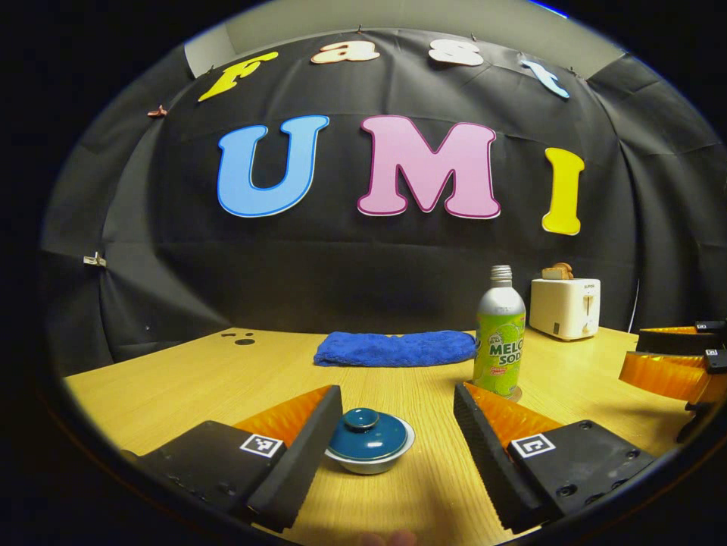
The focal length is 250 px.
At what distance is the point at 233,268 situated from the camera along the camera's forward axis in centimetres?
63.4

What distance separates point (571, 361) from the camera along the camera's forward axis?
0.977 ft

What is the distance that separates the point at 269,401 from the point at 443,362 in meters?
0.318

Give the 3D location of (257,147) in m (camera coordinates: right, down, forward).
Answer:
(-0.321, -0.409, 0.569)

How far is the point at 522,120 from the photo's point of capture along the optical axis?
1.580ft

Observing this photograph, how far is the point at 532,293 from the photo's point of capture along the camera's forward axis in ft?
1.883

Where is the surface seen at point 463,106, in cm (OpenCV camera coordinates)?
(27.0, -57.0, 51.2)

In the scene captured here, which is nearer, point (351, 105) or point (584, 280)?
point (584, 280)

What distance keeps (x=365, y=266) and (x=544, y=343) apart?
0.494 meters

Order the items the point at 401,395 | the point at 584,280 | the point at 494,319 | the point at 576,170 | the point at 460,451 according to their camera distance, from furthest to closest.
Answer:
the point at 576,170 > the point at 584,280 > the point at 401,395 > the point at 494,319 > the point at 460,451

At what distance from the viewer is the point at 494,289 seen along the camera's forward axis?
262 millimetres

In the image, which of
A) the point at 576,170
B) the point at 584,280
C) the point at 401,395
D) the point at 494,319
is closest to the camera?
the point at 494,319

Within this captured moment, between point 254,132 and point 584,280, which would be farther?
point 254,132

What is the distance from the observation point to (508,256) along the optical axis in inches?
22.28

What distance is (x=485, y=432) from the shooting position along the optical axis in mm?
74

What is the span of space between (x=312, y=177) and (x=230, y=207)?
0.248 metres

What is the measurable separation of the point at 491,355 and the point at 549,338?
382 millimetres

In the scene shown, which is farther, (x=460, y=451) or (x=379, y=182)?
(x=379, y=182)

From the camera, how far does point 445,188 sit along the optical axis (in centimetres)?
54.5

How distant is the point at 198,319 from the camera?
653mm

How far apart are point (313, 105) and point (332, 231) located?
1.507ft

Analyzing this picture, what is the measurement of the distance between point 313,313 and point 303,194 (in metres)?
0.355

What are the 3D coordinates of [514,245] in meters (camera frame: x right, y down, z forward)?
(0.401, -0.089, 0.555)
